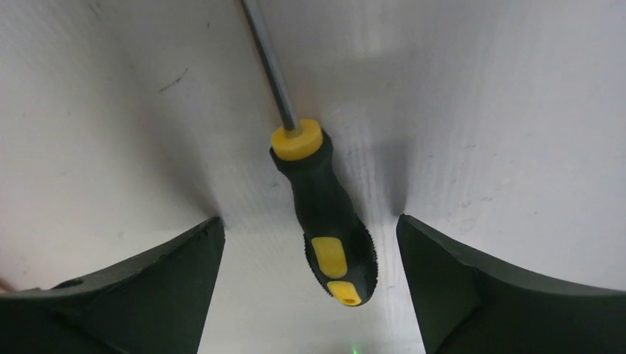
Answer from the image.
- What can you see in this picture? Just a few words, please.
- A screwdriver, a pale surface, two gripper fingers
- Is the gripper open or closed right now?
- The gripper is open, with a gap between its two fingers.
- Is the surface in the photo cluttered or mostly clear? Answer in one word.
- Clear
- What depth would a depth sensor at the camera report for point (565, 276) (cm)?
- Roughly 20.9 centimetres.
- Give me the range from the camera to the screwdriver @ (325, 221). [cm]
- About 12.2 centimetres from the camera.
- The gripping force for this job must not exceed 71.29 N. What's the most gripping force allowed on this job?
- The gripping force may be at most 71.29 N.
